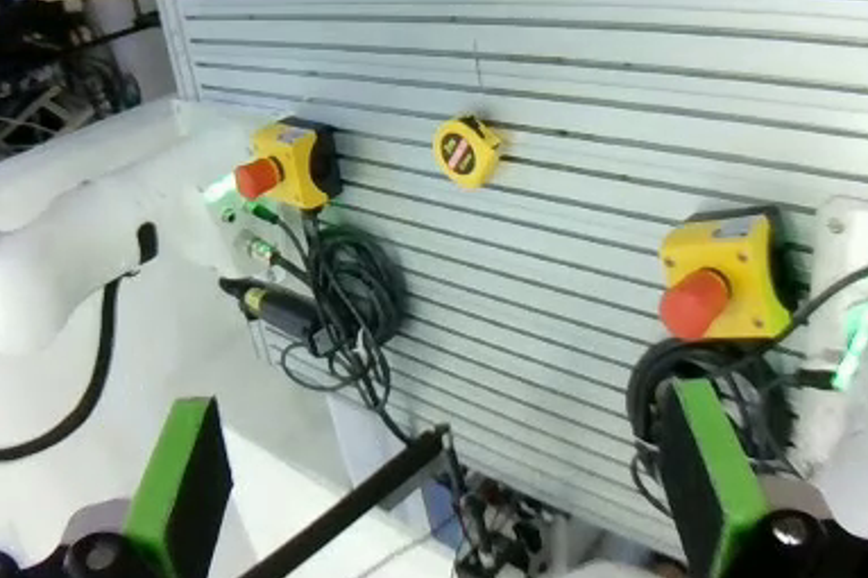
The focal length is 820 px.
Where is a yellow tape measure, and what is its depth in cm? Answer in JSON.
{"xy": [467, 146], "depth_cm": 71.2}
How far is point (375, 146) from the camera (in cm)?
82.7
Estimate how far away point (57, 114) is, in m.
3.414
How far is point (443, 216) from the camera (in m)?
0.800
